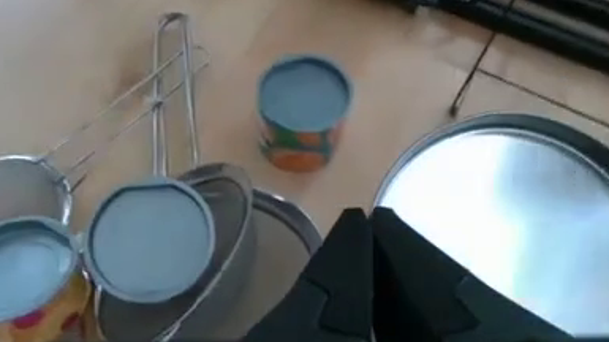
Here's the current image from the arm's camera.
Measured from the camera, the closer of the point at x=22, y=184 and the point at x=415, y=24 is the point at x=22, y=184.
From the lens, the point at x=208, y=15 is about 43.9 centimetres away.
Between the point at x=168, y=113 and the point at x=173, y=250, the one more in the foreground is the point at x=173, y=250.
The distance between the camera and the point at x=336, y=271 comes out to 7.6 centimetres.
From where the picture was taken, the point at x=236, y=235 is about 26.2 centimetres away.
